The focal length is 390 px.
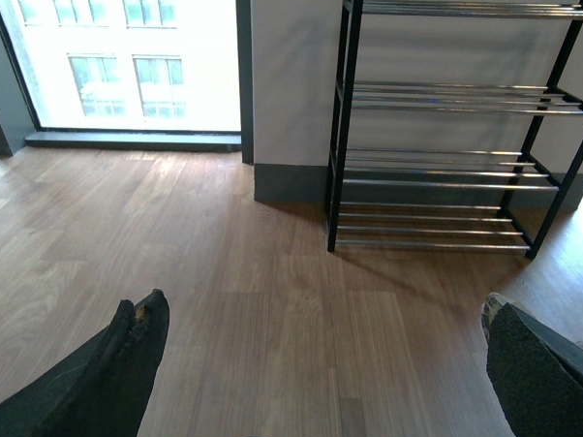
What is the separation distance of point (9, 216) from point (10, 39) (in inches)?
29.26

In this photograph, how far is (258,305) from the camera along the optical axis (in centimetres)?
76.4

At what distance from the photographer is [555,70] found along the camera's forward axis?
86.4cm

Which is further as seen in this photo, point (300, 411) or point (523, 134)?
point (523, 134)

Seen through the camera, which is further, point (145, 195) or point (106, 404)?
point (145, 195)

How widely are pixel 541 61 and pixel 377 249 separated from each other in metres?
0.56

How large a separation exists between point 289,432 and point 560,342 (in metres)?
0.56

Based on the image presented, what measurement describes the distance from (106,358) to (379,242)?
0.91 meters

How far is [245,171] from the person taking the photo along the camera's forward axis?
130.6cm

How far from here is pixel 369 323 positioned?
0.73 metres

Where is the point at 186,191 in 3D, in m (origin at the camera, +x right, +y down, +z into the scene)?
(-0.321, -0.083, 1.178)

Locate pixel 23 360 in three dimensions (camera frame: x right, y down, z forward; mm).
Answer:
(-456, 242, 645)

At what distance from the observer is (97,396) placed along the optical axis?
6.8 cm

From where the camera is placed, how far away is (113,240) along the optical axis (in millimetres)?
944

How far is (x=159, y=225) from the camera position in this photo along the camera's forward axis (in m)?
1.01

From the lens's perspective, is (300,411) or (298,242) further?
(298,242)

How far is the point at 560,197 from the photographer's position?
841 mm
